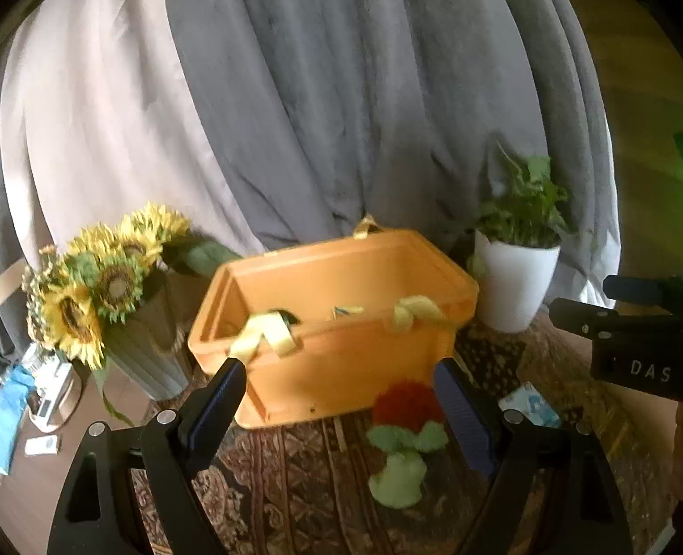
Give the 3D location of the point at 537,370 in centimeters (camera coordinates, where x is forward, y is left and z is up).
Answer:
(29.7, -27.6, -12.8)

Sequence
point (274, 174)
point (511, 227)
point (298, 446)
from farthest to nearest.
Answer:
1. point (274, 174)
2. point (511, 227)
3. point (298, 446)

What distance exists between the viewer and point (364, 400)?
0.300 metres

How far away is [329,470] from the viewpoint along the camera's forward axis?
23.6 centimetres

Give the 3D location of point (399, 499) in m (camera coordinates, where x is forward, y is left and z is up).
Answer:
(0.186, -0.054, -0.202)

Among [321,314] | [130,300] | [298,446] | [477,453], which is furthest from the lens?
[321,314]

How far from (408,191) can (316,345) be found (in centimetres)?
25.7

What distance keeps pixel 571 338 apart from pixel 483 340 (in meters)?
0.171

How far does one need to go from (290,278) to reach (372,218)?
0.147 metres

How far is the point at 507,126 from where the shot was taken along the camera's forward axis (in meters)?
0.308

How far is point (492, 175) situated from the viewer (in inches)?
15.73

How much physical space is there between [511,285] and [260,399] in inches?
14.01

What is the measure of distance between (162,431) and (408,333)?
0.235 metres

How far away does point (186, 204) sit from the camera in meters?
0.354

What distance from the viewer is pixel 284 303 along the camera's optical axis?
1.340 feet

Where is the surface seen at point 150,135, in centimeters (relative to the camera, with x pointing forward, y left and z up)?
(28.0, 26.8, 20.3)

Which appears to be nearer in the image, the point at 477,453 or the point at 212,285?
the point at 477,453

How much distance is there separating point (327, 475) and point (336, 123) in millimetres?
438

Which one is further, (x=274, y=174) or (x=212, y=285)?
(x=274, y=174)

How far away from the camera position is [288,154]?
0.336m

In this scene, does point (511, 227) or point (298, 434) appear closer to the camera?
point (298, 434)

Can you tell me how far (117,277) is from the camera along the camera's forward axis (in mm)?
208

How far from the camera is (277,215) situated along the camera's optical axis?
0.458 metres
